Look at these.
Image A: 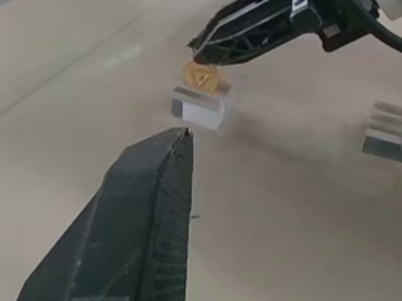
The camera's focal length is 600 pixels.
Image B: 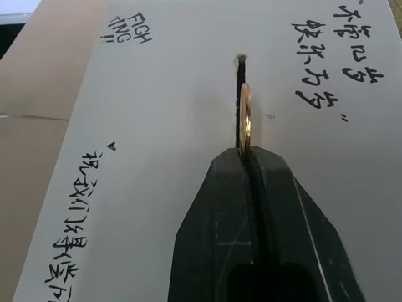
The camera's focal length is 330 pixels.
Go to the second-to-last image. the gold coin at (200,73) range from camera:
359 mm
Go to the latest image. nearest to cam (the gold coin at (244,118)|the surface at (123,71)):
the gold coin at (244,118)
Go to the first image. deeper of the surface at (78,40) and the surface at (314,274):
the surface at (78,40)
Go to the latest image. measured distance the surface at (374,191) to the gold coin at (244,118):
45 mm
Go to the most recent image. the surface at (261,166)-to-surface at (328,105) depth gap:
36 mm
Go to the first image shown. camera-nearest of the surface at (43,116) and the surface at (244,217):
the surface at (244,217)
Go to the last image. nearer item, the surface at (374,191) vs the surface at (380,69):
the surface at (374,191)
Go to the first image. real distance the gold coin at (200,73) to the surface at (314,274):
144 mm
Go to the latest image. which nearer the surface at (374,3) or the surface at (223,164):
the surface at (223,164)
